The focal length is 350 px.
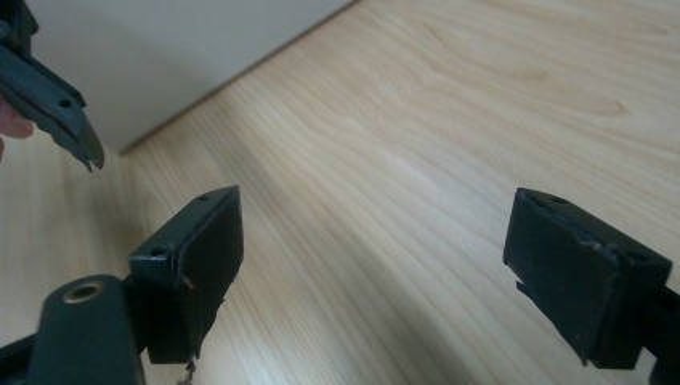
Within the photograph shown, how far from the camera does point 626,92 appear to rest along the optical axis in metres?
0.176

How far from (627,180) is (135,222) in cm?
25.9

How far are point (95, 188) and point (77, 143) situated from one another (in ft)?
0.504

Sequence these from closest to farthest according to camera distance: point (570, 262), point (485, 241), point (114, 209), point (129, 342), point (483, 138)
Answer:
point (129, 342) → point (570, 262) → point (485, 241) → point (483, 138) → point (114, 209)

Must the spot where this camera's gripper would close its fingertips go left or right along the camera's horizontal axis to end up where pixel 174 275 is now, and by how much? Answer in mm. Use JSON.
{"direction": "left", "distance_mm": 39}

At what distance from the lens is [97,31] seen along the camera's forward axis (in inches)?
8.14

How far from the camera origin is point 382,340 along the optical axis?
0.139 metres

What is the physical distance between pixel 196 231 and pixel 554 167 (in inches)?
6.31

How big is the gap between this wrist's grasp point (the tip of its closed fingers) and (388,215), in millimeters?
61

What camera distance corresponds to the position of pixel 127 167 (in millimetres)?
245

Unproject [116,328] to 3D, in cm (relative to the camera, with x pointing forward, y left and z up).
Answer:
(5.2, 3.4, -2.0)

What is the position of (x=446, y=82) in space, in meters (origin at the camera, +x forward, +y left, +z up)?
(0.212, -0.065, 0.067)

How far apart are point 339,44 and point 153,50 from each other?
13.0cm

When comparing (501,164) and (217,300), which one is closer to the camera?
(217,300)

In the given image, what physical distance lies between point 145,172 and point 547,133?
0.246m

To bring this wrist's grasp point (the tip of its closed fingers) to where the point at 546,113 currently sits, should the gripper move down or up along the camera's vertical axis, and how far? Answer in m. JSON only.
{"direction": "up", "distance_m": 0.048}

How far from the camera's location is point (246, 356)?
0.493 feet

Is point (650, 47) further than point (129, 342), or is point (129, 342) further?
point (650, 47)

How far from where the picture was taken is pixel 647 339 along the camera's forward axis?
0.062m

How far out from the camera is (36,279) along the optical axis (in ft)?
0.676

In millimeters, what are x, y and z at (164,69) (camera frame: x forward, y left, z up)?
(240, 121, 85)

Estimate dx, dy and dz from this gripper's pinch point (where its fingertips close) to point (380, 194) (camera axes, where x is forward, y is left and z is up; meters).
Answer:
(0.067, -0.012, 0.005)

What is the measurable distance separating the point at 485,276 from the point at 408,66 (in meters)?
0.147

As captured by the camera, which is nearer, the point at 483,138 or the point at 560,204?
the point at 560,204

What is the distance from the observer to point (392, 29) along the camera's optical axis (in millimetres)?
258

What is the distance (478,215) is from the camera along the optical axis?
15.9 cm

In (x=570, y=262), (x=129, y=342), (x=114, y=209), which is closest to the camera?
(x=129, y=342)
